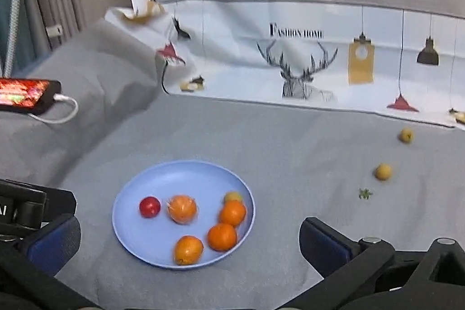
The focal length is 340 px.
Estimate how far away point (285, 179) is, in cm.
51.8
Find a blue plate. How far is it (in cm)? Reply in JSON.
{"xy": [149, 184], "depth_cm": 52.3}
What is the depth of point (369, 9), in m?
0.634
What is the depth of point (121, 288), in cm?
38.8
